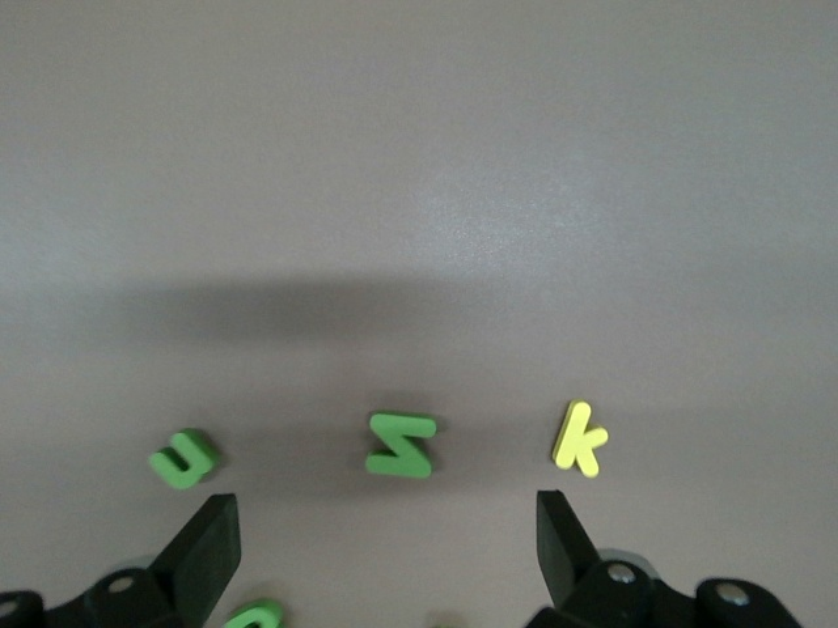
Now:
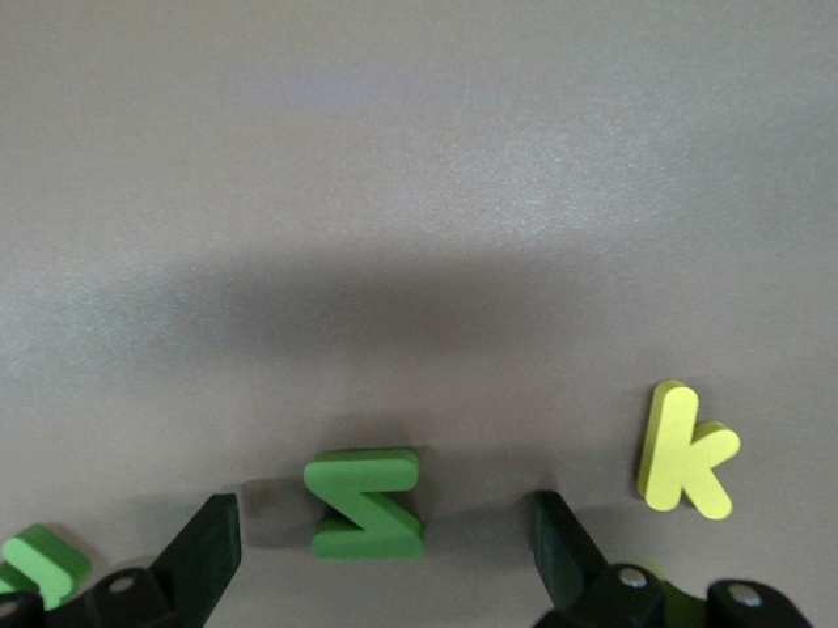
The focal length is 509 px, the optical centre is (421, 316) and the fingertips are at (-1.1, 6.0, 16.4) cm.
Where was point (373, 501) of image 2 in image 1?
[407, 441]
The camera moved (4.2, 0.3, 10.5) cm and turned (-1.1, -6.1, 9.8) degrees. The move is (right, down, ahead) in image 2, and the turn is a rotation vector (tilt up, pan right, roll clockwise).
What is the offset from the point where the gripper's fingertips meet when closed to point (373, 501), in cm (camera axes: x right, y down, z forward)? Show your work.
Same point in image 1: (407, 441)
Lens distortion: small
Corrected for the turn = (407, 441) rotated by (1.1, 6.1, -9.8) degrees = (482, 427)
Shift in x = 482 - 373 = 109 px
Pixels from centre = 482 - 421 = 61 px
Depth = (focal length * move right - pixels from centre * move ahead) / shift = (509 * 4.2 - 61 * 10.5) / 109 = (2137.8 - 640.5) / 109 = 1497.3 / 109 = 13.7 cm
Right of the camera = (x - centre x) * depth / focal length = (373 - 421) * 13.7 / 509 = -1.3 cm
Down from the camera = (y - centre y) * depth / focal length = (501 - 316) * 13.7 / 509 = 5.0 cm
Offset = (right, down, depth) - fingertips = (-1.3, 5.0, 13.7) - (-1.1, 6.0, 16.4) = (-0.2, -1.0, -2.7) cm
If I closed now, would that point be between the fingertips? maybe
